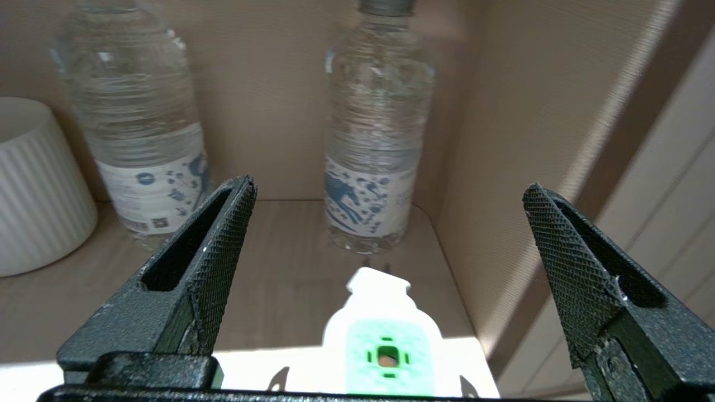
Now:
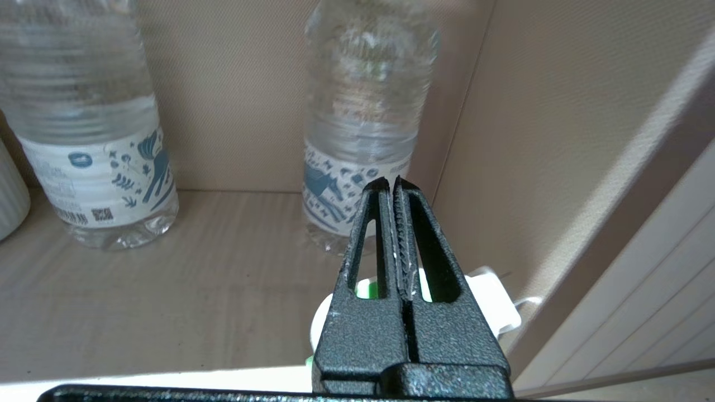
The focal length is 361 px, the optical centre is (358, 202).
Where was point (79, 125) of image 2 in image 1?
[145, 151]
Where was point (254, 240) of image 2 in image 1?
[284, 242]
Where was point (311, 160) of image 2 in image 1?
[332, 171]
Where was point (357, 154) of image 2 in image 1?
[370, 165]
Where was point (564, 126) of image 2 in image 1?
[542, 139]
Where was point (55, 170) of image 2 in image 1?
[125, 187]
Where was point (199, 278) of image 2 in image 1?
[239, 275]
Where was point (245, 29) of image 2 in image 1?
[273, 62]
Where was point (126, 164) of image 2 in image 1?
[180, 181]
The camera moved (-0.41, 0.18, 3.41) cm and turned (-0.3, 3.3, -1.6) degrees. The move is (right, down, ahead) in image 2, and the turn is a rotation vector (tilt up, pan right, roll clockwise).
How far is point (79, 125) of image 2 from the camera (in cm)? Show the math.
Match in image 1: (145, 151)
Lens distortion: small
Without the rotation = (145, 151) rotated by (0.3, -3.3, 1.6) degrees = (117, 141)
Disparity in x = 117 - 79 = 38 px
Pixels from centre = 117 - 358 = -241 px
Depth = (focal length × move right - pixels from centre × move ahead) / disparity = (361 × (-0.41) - (-241) × 3.41) / 38 = (-148.01 - (-821.81)) / 38 = 673.8 / 38 = 17.7 cm
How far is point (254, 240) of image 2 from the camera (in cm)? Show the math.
Match in image 1: (284, 242)
Lens distortion: small
Without the rotation = (284, 242) rotated by (0.3, -3.3, 1.6) degrees = (261, 238)
Disparity in x = 261 - 254 = 7 px, too small to triangulate
Estimated depth ≈ 26.2 cm
